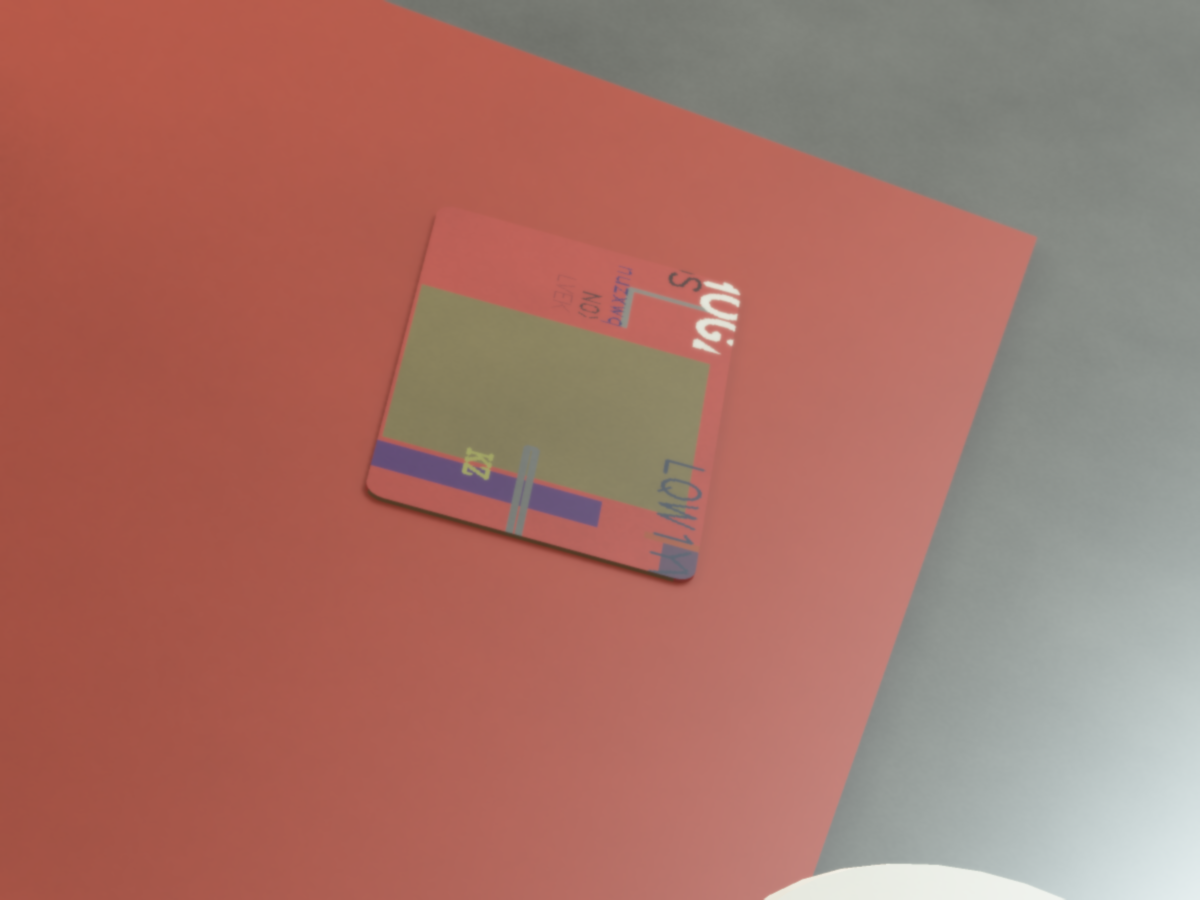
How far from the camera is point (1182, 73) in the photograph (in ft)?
3.099

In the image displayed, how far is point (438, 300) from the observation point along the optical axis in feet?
2.672

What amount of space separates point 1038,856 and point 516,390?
0.398ft

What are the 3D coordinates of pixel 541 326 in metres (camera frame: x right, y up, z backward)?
(-0.010, 0.021, -0.816)

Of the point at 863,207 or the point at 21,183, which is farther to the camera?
the point at 863,207

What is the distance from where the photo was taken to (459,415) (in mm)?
790

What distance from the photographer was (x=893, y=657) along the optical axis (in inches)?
30.48

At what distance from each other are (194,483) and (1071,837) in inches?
5.76

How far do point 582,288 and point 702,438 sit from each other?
0.041m

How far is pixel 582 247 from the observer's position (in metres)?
0.838

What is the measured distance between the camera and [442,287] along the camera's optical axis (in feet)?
2.682

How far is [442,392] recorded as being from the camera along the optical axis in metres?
0.794

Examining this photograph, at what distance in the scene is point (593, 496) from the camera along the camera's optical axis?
0.782 metres

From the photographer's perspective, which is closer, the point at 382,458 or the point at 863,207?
the point at 382,458

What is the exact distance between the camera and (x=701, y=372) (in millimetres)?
817

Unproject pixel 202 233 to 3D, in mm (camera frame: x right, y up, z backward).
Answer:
(-66, 36, -814)

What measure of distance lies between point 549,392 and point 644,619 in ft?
0.184

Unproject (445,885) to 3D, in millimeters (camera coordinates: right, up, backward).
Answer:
(-22, -62, -700)

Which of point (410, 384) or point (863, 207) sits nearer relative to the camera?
point (410, 384)

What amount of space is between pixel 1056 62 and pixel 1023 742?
20.9 centimetres

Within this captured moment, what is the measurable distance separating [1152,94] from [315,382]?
0.218 meters
